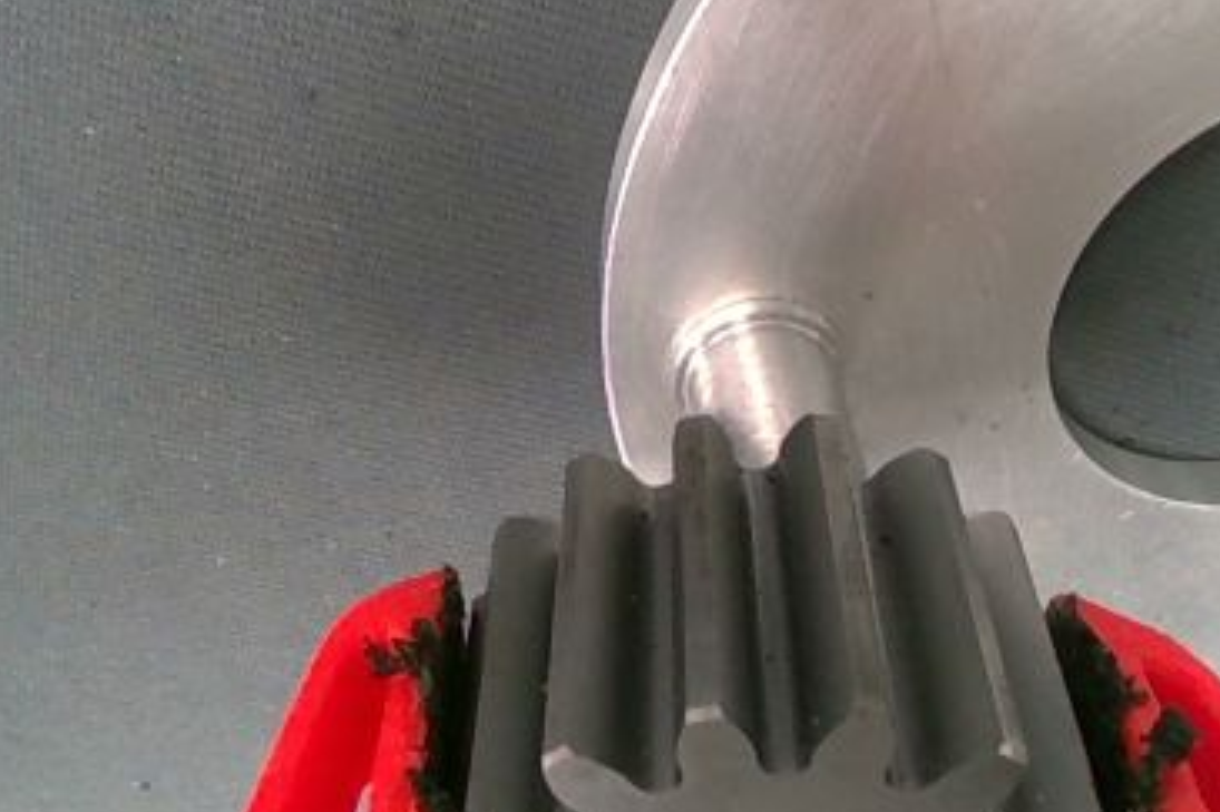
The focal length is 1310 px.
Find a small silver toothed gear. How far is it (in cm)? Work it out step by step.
Position in the image: (780, 800)
Edge pixels: (472, 753), (1081, 753)
Size in the image = 1081 − 472 = 609 px
Actual size ≈ 3.6 cm
Distance from the camera = focal length × actual size ÷ size in the image = 1310 × 3.6 ÷ 609 = 7.7 cm
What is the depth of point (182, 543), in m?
0.138
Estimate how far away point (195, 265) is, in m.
0.119
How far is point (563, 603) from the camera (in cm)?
8.0
